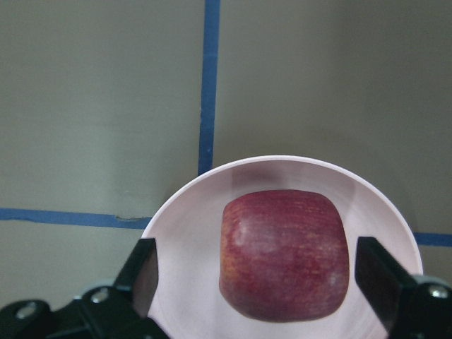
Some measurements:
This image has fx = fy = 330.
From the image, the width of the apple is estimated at 6 cm.
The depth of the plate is 25 cm.
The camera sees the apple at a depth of 16 cm.
